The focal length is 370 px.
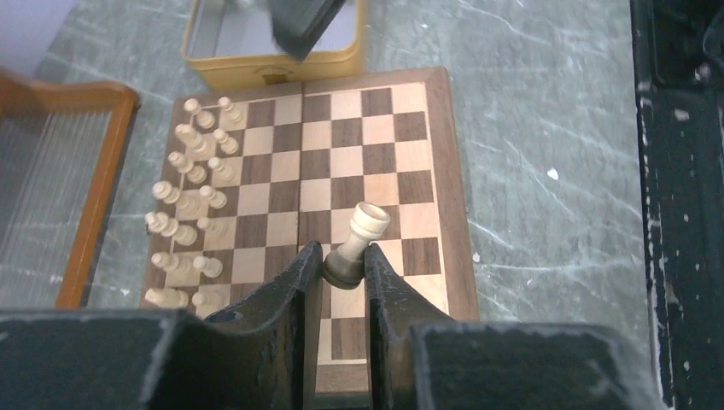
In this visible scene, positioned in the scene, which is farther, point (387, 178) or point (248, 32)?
point (248, 32)

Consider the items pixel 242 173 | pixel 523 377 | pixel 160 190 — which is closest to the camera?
pixel 523 377

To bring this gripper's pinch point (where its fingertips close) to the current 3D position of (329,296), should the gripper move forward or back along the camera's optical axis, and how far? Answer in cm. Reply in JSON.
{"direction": "forward", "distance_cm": 15.2}

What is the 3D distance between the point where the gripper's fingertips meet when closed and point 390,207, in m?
0.175

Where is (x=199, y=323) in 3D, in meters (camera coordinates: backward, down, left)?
(-0.035, 0.011, 0.016)

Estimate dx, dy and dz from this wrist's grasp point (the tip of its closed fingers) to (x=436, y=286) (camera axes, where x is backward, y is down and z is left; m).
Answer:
(-0.144, 0.045, -0.066)

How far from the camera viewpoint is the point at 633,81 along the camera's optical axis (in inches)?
14.05

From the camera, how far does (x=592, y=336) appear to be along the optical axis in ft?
0.112

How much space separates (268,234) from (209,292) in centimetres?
7.0

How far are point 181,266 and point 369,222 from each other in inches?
9.87

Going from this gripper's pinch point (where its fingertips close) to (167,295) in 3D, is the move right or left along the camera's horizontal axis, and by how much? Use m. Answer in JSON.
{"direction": "left", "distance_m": 0.149}

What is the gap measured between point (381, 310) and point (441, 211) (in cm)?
24.2

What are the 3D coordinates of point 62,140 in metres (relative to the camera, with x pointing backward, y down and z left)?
(-0.425, -0.078, 0.348)

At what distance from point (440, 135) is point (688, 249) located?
0.729 feet

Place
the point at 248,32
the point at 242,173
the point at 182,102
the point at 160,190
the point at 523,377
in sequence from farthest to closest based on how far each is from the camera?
1. the point at 248,32
2. the point at 182,102
3. the point at 242,173
4. the point at 160,190
5. the point at 523,377

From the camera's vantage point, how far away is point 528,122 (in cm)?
35.7

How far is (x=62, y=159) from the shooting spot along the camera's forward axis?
1.362 ft

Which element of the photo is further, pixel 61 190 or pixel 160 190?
pixel 61 190

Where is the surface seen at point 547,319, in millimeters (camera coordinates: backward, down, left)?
(-297, 90, -151)

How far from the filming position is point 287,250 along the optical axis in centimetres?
32.0

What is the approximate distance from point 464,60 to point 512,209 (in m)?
0.172

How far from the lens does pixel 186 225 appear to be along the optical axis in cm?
34.3

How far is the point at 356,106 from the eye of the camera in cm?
36.0

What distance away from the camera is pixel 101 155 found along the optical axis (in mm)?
388

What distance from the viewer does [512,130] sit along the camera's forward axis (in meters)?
0.357

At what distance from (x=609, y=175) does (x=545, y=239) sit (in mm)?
86

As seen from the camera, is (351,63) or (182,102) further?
(182,102)
